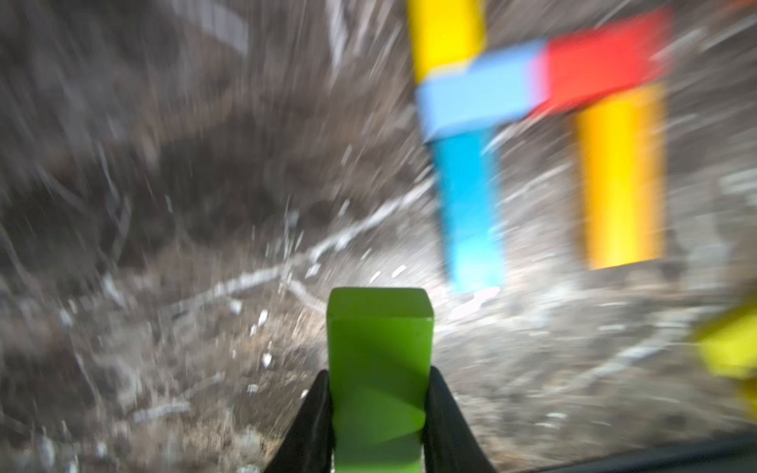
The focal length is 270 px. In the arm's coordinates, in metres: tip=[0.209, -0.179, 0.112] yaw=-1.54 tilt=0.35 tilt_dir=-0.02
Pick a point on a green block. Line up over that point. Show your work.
Green block: pixel (379, 336)
Going straight down, the gripper lands at: (372, 379)
Offset right in the image ≈ 0.001 m
Offset up in the image ≈ 0.026 m
Image right, in the arm's axes = (cos(yaw), sin(yaw)) = (cos(-1.54), sin(-1.54)) = (0.031, -1.000)
Image up, in the arm's axes = (-sin(yaw), cos(yaw)) = (1.000, 0.031)
Move = offset right · image right + offset up · image up = 0.001 · (0.031, -1.000) + 0.026 · (1.000, 0.031) = (0.026, 0.000) m
New position = tip + move = (0.209, -0.179) + (0.026, 0.000) = (0.235, -0.179) m
Length of the move = √(0.026² + 0.000²) = 0.026 m
Already lined up (within 0.02 m)? 0.026 ≥ 0.02, so no
